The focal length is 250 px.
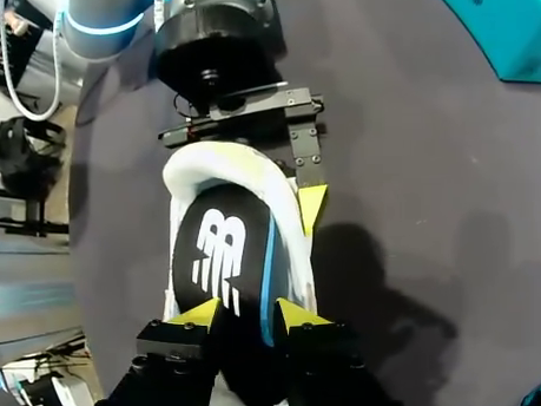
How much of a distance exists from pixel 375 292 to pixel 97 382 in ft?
7.116

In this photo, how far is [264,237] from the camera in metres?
0.128

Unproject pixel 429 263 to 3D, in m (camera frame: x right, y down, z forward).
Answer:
(0.140, 0.051, 0.180)

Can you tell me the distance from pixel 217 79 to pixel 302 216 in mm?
106

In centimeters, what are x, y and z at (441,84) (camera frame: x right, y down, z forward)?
(18.1, -12.3, 19.2)

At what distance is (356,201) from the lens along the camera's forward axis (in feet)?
0.670

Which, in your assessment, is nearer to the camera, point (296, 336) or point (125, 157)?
point (296, 336)

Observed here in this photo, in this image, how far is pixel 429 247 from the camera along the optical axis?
18.2 centimetres

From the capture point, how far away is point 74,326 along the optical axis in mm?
497

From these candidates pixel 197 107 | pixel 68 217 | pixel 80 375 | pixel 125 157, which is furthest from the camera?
pixel 80 375

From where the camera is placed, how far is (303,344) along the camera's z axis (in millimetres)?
80

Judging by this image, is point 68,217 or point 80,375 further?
point 80,375

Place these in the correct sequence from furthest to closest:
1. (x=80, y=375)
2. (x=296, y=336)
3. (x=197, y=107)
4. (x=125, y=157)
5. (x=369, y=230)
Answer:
(x=80, y=375)
(x=125, y=157)
(x=369, y=230)
(x=197, y=107)
(x=296, y=336)

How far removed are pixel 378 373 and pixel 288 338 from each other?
0.561 feet

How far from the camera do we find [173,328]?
3.20 inches

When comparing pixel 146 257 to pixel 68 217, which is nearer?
pixel 146 257

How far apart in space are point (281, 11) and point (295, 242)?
29.3 centimetres

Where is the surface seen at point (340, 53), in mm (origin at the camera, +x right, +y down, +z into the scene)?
(77, -159, 224)

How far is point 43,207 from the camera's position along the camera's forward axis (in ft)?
5.053

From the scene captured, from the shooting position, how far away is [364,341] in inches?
7.28

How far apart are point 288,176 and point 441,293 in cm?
17.8

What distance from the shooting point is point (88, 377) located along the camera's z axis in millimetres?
1215

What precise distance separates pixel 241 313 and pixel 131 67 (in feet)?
1.291
